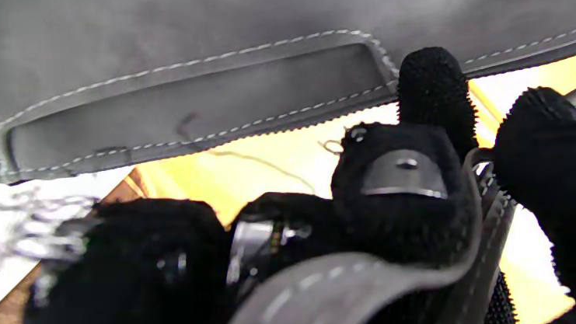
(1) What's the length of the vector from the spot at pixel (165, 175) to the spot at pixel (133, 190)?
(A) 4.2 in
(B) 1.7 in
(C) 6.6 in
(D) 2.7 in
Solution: B
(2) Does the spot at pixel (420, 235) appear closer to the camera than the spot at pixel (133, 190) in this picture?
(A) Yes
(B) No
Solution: A
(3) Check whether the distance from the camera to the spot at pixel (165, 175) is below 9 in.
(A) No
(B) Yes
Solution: A
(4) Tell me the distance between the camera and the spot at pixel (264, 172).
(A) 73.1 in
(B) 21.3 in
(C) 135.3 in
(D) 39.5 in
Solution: B
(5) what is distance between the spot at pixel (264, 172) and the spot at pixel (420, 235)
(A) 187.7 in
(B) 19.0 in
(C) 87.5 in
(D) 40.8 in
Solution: B
